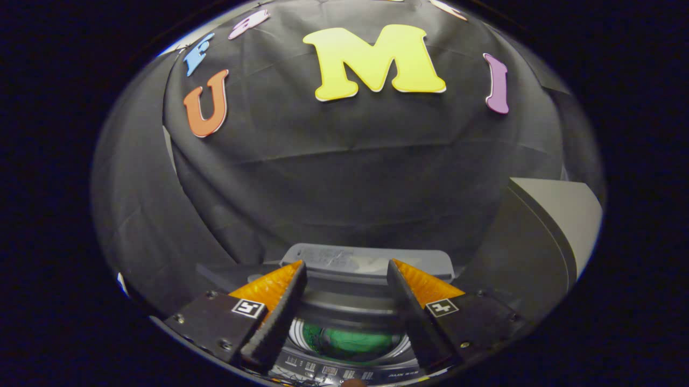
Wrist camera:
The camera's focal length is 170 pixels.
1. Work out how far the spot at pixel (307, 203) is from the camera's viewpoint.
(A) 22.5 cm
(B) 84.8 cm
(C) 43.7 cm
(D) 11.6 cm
(C)
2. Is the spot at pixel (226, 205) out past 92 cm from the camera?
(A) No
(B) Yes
(A)
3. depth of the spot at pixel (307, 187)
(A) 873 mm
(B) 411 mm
(B)
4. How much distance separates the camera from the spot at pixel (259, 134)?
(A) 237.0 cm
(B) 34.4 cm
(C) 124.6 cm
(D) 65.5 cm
(B)
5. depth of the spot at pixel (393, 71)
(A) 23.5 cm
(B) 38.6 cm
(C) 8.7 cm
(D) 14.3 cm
(A)
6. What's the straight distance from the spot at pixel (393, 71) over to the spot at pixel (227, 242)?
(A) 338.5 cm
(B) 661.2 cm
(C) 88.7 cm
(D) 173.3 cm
(C)
